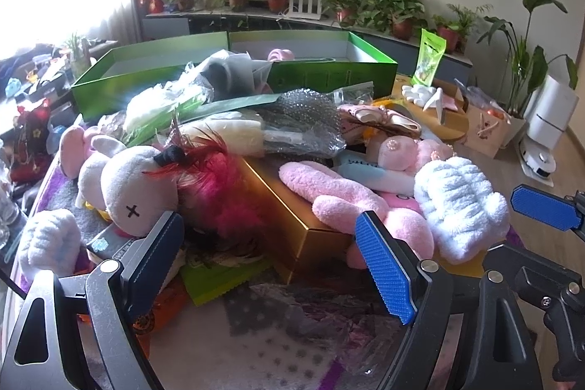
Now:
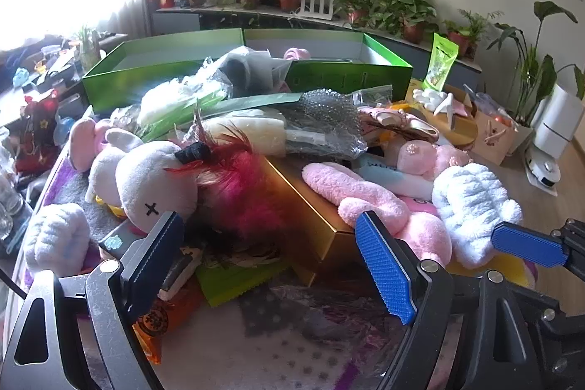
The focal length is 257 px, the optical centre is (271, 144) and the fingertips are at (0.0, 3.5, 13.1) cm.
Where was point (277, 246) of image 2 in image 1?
[256, 245]
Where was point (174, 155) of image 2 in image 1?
[153, 158]
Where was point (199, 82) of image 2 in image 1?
[181, 87]
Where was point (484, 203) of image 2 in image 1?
[466, 197]
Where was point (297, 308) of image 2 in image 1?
[279, 306]
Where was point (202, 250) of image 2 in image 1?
[185, 250]
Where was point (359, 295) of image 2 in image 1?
[340, 292]
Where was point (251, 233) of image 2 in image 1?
[230, 233]
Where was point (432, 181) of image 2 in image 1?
[414, 176]
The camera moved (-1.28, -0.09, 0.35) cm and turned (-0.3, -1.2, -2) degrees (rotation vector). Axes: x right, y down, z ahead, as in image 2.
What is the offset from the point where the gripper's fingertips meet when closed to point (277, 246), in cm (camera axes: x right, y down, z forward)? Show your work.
Match in image 1: (256, 245)
Lens distortion: too large to triangulate
Estimated depth ~ 16.3 cm
Right of the camera ~ 0.4 cm
Down from the camera ~ 6.9 cm
From the fingertips = (right, down, depth) - fingertips = (0.4, 6.9, 16.3) - (0.0, 3.5, 13.1) = (0.4, 3.4, 3.2) cm
Would the fingertips close on that exact spot? no
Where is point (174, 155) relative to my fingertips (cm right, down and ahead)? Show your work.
Match in image 1: (153, 158)
Lens distortion: too large to triangulate
Estimated depth ~ 15.1 cm
Right of the camera ~ -6.0 cm
Down from the camera ~ 0.7 cm
From the fingertips = (right, down, depth) - fingertips = (-6.0, 0.7, 15.1) - (0.0, 3.5, 13.1) = (-6.0, -2.8, 2.0) cm
Would the fingertips close on that exact spot? no
